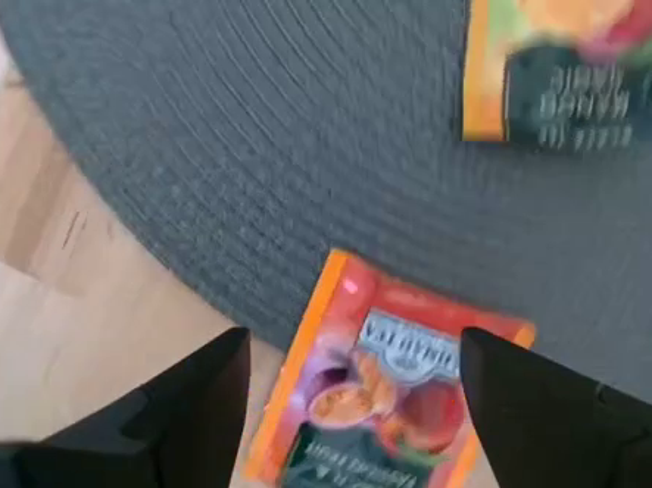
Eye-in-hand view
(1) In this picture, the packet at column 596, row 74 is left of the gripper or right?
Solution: right
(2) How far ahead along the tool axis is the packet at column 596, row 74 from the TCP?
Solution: 0.046 meters
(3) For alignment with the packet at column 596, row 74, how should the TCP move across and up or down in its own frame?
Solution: right 0.069 meters / up 0.062 meters
